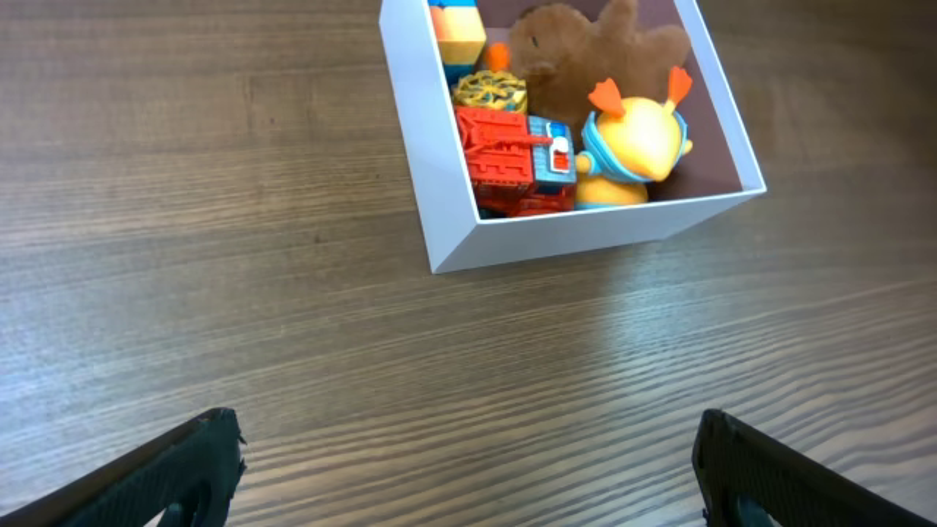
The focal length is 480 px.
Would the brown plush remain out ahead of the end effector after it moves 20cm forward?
yes
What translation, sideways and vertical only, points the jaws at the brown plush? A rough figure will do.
Before approaching the brown plush, the arm must first move 6cm to the right and 6cm up.
